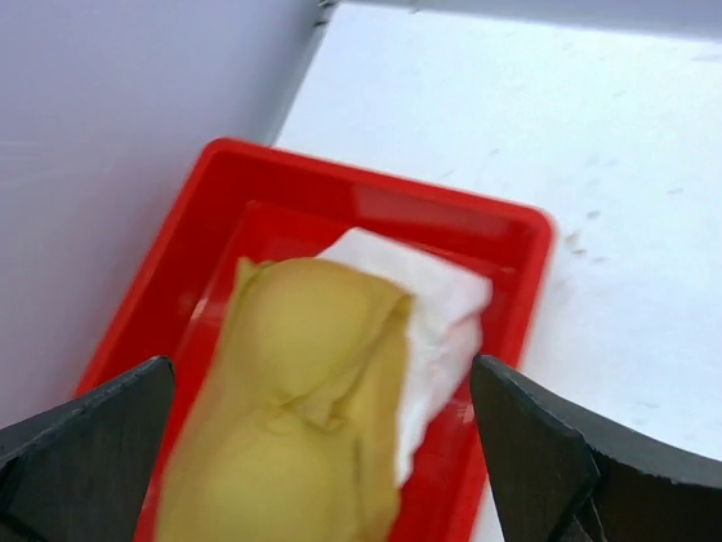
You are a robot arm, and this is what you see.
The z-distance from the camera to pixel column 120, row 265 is 0.422 meters.
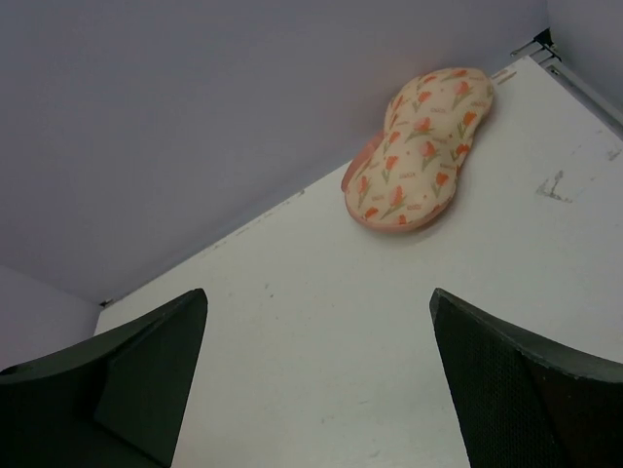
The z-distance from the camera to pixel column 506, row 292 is 0.436 meters.
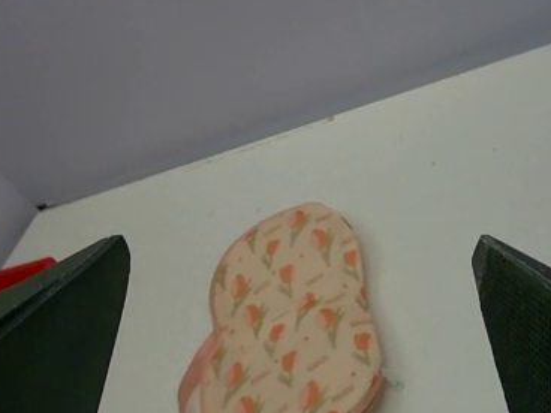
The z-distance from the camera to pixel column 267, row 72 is 0.941 meters.
